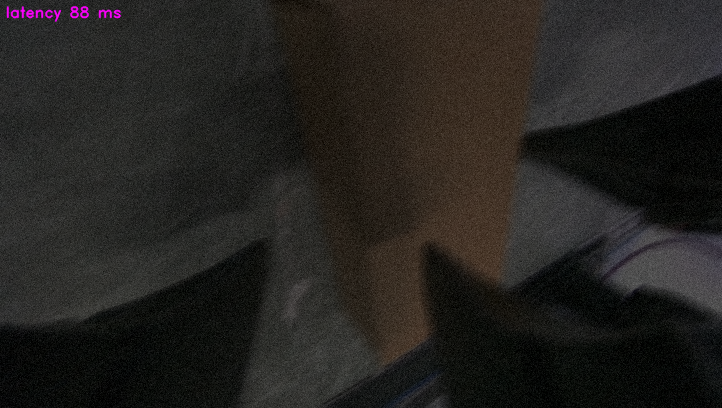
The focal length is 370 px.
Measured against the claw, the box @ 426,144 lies right.
